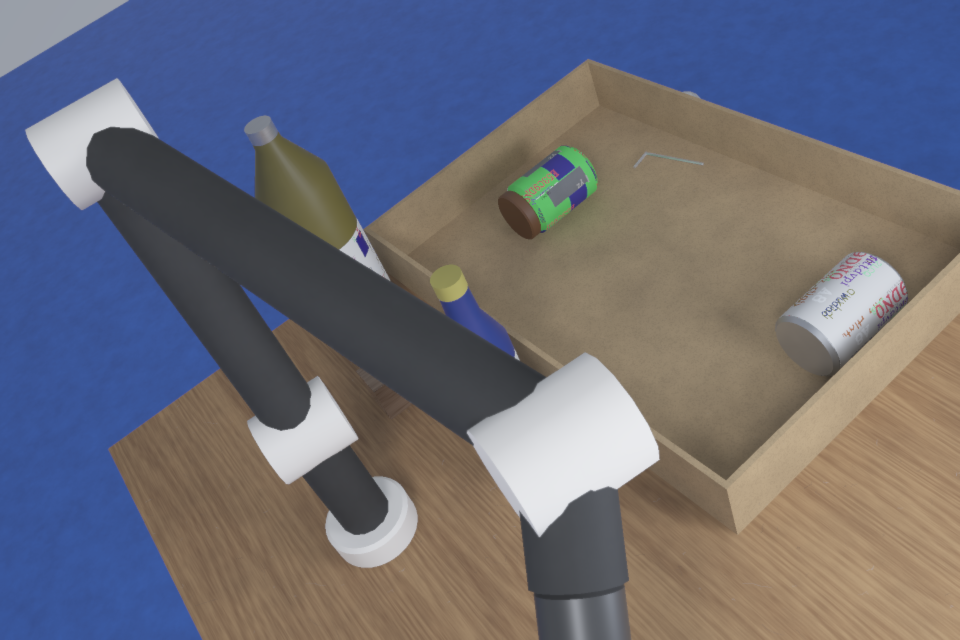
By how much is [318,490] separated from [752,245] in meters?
0.553

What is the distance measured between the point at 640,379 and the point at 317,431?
0.354 m

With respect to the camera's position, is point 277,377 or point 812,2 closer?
point 277,377

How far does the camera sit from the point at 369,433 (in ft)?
3.470

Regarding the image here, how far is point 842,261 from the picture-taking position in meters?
0.921

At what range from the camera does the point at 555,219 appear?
116.6cm

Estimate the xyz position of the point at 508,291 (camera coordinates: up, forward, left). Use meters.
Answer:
(0.035, 1.139, -0.035)

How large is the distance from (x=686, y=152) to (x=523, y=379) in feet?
2.636

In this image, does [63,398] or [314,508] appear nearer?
[314,508]

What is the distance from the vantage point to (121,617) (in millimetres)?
2170

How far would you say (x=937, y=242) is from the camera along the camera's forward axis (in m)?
0.983

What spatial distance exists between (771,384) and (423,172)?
2.193 meters

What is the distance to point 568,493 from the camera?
0.456 m

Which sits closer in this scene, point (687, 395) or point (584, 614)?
point (584, 614)

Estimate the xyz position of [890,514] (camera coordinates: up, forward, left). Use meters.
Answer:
(-0.166, 0.804, -0.351)

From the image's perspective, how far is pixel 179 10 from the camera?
15.114 ft

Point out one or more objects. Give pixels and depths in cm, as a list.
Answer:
- can [841,313]: 87.4 cm

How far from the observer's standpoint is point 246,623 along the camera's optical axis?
937mm
